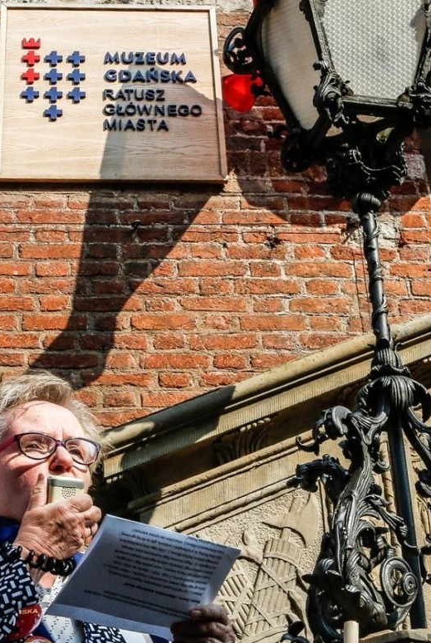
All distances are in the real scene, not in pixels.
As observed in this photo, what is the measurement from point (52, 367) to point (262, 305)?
3.81ft

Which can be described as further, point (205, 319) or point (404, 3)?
point (205, 319)

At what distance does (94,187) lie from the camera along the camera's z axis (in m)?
7.14

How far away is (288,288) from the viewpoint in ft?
22.7

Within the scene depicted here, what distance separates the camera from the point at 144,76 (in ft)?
24.3

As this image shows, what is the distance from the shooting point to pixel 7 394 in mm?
2592

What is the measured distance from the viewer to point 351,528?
2.69 meters

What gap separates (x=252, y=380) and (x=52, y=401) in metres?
2.04

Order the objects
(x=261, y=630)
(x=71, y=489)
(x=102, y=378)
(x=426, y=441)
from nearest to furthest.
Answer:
(x=71, y=489)
(x=426, y=441)
(x=261, y=630)
(x=102, y=378)

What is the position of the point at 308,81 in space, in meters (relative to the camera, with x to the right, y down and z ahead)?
(0.24, -0.62, 3.34)

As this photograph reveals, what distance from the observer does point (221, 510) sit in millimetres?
4343

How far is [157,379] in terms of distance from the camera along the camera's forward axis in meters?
6.59

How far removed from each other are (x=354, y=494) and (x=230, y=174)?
4680 mm

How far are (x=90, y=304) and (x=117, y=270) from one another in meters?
0.25

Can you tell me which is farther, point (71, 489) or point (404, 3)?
point (404, 3)

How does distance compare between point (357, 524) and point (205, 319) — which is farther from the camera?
point (205, 319)

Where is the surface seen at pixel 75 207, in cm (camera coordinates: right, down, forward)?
(-76, -62, 707)

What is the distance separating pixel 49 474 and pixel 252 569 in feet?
6.33

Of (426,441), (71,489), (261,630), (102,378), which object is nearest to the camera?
(71,489)

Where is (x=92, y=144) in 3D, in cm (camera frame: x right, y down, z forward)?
(-68, -98, 719)

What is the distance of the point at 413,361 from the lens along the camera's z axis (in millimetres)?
4609

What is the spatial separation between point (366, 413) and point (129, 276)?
160 inches

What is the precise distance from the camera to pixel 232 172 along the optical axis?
23.9 feet
